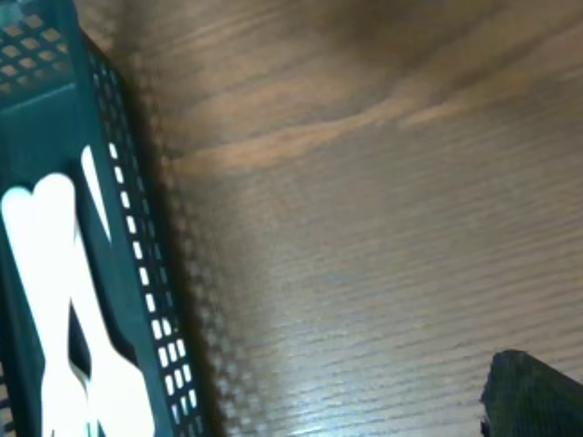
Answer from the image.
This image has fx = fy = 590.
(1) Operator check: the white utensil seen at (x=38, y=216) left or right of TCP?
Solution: left
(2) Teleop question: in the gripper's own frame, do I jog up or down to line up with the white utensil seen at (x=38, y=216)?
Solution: down
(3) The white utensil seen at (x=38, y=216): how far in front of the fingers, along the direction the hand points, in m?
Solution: about 0.214 metres
